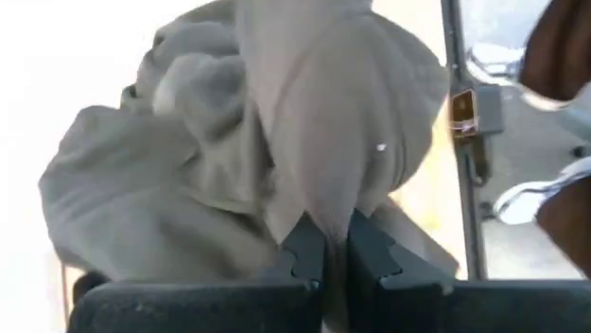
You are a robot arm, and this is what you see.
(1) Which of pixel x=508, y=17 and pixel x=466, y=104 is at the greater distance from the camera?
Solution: pixel x=508, y=17
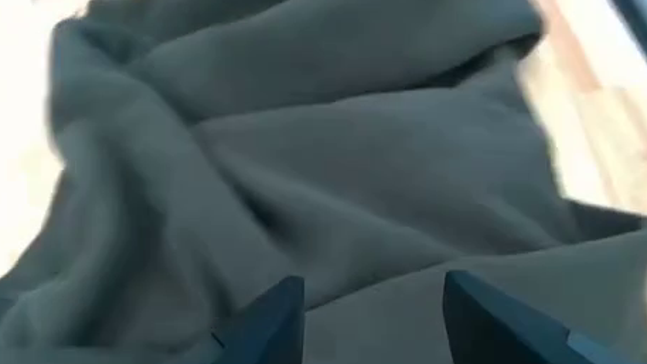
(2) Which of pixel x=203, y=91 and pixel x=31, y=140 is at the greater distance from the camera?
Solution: pixel x=31, y=140
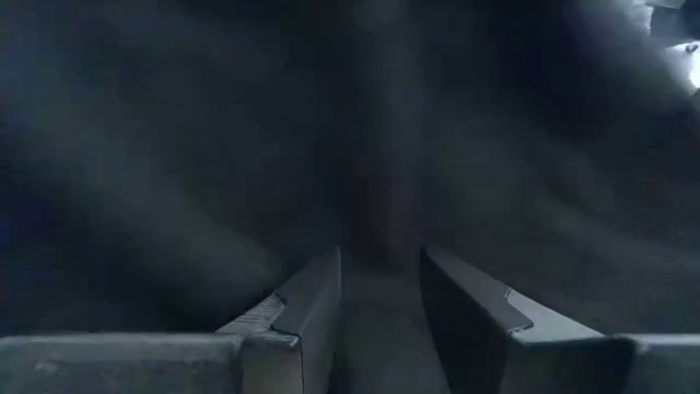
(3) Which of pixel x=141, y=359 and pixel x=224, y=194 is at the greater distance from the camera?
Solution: pixel x=224, y=194
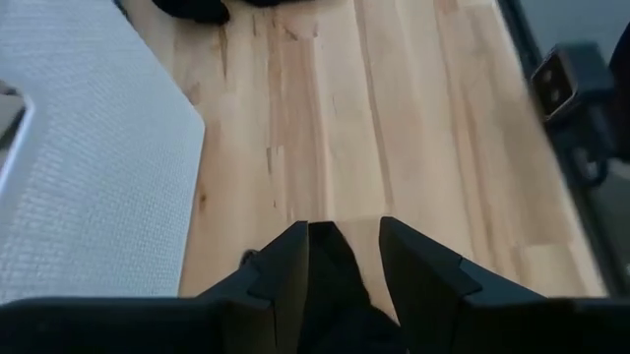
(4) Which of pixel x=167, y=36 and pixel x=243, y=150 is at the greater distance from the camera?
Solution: pixel x=167, y=36
